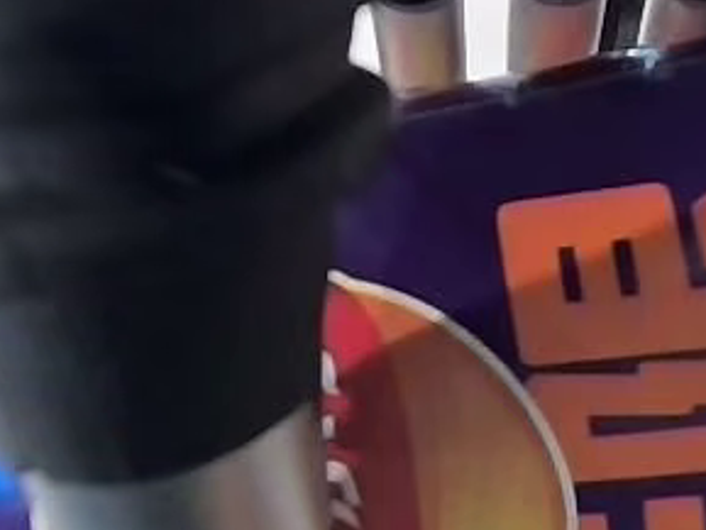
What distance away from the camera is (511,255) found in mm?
87

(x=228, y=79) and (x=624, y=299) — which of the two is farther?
(x=624, y=299)

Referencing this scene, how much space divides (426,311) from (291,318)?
0.030 m

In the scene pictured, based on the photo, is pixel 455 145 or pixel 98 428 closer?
pixel 98 428

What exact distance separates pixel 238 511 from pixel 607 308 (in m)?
0.047

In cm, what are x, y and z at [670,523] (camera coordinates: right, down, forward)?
(3.9, 3.2, 8.8)

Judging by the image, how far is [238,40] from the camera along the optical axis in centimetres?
4.8

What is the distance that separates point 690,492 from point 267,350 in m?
0.058

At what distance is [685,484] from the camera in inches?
3.38

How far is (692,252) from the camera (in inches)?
3.30

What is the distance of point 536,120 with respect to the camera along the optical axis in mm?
93

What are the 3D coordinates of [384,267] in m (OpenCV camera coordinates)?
(0.004, 0.000, 0.090)

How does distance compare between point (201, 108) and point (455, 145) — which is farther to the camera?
point (455, 145)

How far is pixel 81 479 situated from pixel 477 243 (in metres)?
0.049

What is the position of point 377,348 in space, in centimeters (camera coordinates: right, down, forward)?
(0.3, 1.0, 8.9)

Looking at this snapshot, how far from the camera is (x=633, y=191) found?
0.284 feet

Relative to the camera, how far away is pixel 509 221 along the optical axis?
0.290 ft

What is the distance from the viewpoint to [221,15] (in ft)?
0.154

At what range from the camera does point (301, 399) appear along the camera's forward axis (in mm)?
67
